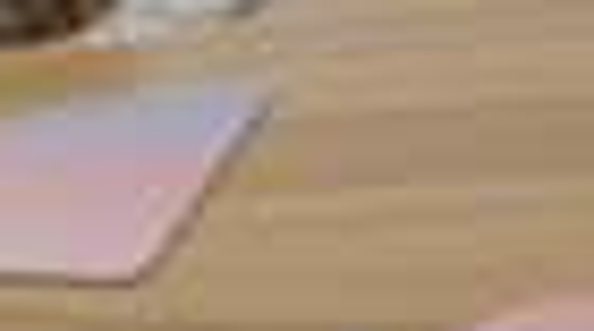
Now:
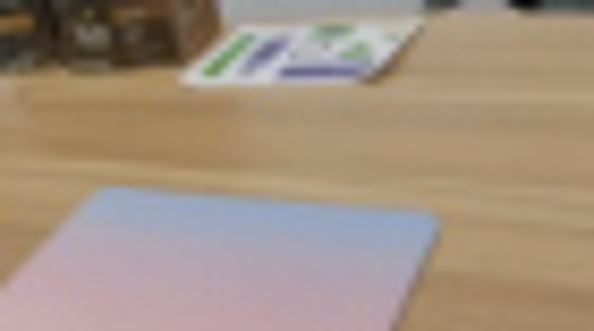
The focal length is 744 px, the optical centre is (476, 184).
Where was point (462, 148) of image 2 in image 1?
[304, 45]
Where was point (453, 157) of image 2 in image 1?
[296, 51]
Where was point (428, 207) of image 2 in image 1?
[270, 83]
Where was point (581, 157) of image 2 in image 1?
[398, 36]
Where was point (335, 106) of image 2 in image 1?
[206, 35]
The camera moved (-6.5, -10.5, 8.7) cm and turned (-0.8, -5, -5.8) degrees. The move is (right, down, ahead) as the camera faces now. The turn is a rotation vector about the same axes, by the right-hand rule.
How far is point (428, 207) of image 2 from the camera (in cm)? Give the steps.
Same point in image 1: (270, 83)
Lens distortion: too large to triangulate
Depth by eye ≈ 43.7 cm
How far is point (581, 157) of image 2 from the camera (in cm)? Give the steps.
Same point in image 1: (398, 36)
Lens distortion: small
With the camera's turn undone = (398, 36) rotated by (0.8, 5, 5.8) degrees = (479, 22)
Parallax in y = 22 - 157 = -135 px
Pixels from centre = 22 - 184 = -162 px
Depth = (focal length × move down - pixels from centre × move ahead) / parallax = (744 × (-10.5) - (-162) × 8.7) / (-135) = (-7812 - (-1409.4)) / (-135) = -6402.6 / (-135) = 47.4 cm
